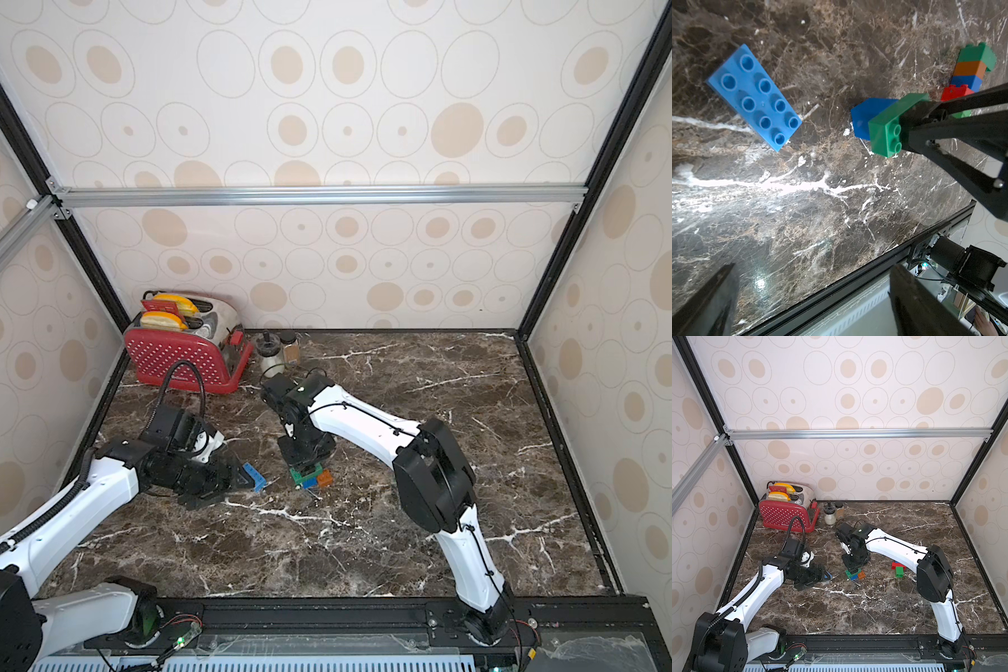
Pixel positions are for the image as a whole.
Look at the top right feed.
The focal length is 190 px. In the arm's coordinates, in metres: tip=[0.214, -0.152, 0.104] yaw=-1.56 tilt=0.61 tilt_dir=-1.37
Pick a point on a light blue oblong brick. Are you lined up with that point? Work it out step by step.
Light blue oblong brick: pixel (753, 97)
Spot straight below the gripper: (752, 195)
Offset right in the image ≈ 0.004 m
Offset up in the image ≈ 0.078 m
Image right, in the arm's axes = (cos(yaw), sin(yaw)) = (cos(-1.56), sin(-1.56)) = (0.011, -1.000)
Image up, in the arm's axes = (-sin(yaw), cos(yaw)) = (1.000, 0.011)
Move = offset right × image right + offset up × image up = 0.004 × (0.011, -1.000) + 0.078 × (1.000, 0.011) = (0.078, -0.003) m
New position = tip + move = (0.214, -0.152) + (0.078, -0.003) = (0.292, -0.155) m
Length of the move = √(0.078² + (-0.003)²) = 0.078 m
Lined up (within 0.02 m)? 0.078 ≥ 0.02, so no
